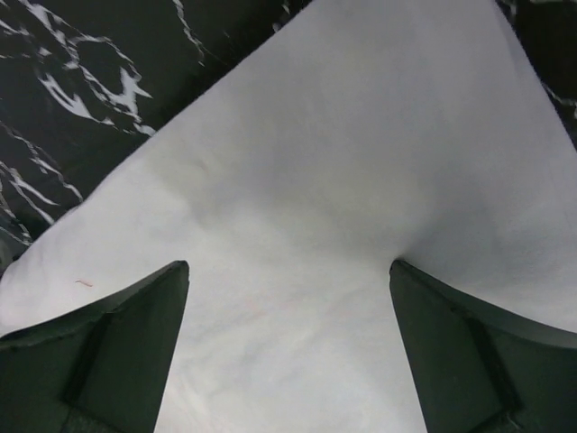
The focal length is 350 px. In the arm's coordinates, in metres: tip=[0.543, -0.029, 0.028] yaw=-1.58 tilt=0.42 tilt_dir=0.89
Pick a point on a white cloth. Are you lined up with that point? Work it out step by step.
White cloth: at (389, 130)
Where the gripper would land: (300, 242)
Gap right in the image: about 0.032 m
Gap up in the image: about 0.058 m
Image right, in the arm's axes = (cos(yaw), sin(yaw)) = (cos(-1.58), sin(-1.58)) = (-0.009, -1.000)
Image up, in the arm's axes = (-sin(yaw), cos(yaw)) = (1.000, -0.009)
Move = gap right * image right + gap up * image up = 0.032 * (-0.009, -1.000) + 0.058 * (1.000, -0.009) = (0.058, -0.033) m
Goal = tip + move = (0.543, -0.029) + (0.058, -0.033) = (0.601, -0.062) m
Distance to move = sqrt(0.058^2 + (-0.033)^2) = 0.067 m
Lined up (within 0.02 m)? 0.067 >= 0.02, so no
